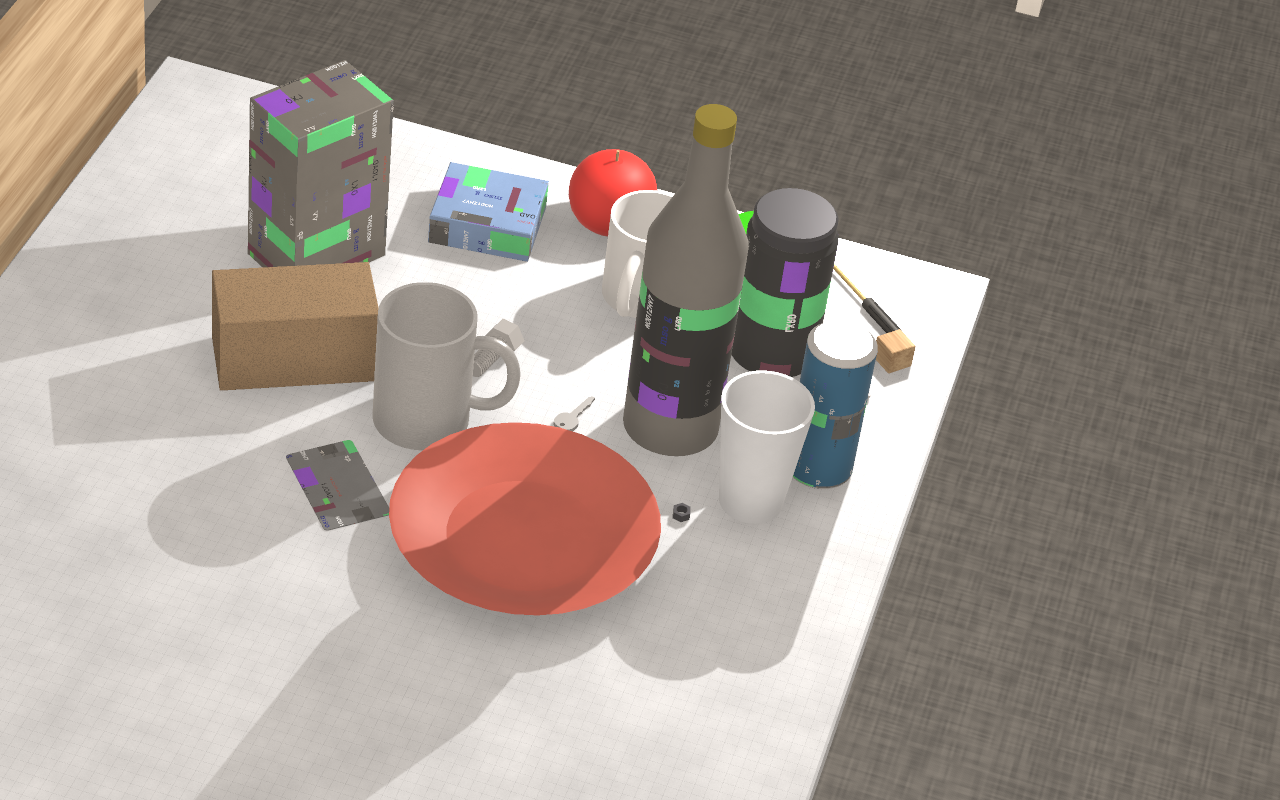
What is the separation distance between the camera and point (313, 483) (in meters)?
2.220

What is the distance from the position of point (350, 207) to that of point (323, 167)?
60 millimetres

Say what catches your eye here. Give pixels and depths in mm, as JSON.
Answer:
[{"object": "can", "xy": [835, 401], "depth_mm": 2205}, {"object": "box", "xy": [319, 170], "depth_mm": 2307}]

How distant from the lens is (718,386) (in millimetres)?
2253

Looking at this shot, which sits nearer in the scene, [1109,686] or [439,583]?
[439,583]

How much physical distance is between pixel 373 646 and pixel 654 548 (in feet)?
0.730

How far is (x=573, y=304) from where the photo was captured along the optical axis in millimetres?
2405

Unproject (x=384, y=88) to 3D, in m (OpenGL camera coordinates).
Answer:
(-0.314, 0.383, -3.620)

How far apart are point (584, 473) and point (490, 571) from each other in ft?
0.404

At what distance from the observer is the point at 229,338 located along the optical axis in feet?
7.384

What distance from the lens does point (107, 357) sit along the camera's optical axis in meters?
2.301

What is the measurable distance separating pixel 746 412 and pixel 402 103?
4.826 feet

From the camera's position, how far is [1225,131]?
3.731 meters

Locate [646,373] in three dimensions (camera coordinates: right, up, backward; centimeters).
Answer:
(0.5, 2.0, -224.0)

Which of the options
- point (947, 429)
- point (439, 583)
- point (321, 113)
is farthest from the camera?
point (947, 429)

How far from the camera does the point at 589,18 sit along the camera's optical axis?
377.4 cm

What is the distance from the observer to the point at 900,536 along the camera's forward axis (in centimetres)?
224.8

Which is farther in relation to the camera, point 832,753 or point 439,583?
point 832,753
